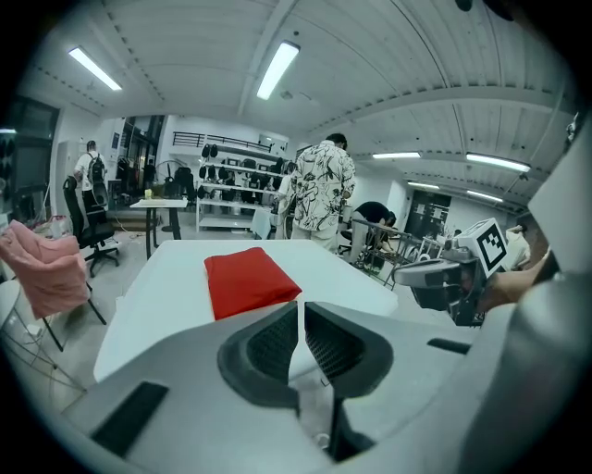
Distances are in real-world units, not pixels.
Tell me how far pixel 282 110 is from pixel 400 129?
2553 millimetres

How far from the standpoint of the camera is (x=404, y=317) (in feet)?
4.21

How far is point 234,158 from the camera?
265.8cm

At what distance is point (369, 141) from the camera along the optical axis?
3.08 meters

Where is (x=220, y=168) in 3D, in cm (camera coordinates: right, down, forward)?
(-159.4, -134.1, 247.8)

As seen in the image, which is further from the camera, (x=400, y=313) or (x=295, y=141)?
(x=295, y=141)

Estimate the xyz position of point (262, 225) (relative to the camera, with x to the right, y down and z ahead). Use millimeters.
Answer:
(-640, -146, 2394)

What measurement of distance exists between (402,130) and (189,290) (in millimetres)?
3803

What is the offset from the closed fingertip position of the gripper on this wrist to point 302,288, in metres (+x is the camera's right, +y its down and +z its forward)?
(0.005, 0.116, 0.304)

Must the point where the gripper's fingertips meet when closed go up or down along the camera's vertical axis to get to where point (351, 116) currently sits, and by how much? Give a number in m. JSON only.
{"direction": "up", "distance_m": 2.338}

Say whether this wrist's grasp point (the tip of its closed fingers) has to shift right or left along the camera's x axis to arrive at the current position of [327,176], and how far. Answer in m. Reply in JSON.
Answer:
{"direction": "right", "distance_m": 0.210}

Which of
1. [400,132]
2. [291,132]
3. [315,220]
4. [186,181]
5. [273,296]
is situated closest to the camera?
[273,296]

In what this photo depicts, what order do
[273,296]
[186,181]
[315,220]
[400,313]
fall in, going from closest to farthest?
[273,296] < [315,220] < [400,313] < [186,181]

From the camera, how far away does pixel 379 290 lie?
1.492 feet

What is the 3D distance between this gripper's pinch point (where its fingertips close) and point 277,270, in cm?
29.6

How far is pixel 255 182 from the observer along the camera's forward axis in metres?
2.99

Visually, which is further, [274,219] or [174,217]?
[274,219]

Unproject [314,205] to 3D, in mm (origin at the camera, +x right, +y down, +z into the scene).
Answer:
(118, -223, 1068)

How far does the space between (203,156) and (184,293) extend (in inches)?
117.68

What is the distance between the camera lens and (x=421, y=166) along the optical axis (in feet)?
11.02

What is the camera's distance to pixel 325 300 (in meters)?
0.38

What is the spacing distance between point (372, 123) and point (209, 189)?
14.025 ft

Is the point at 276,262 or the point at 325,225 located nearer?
the point at 276,262

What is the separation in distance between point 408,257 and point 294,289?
410.9 cm

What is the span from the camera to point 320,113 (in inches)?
95.70

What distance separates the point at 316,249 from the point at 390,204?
5.39 metres

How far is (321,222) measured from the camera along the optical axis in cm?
108.4
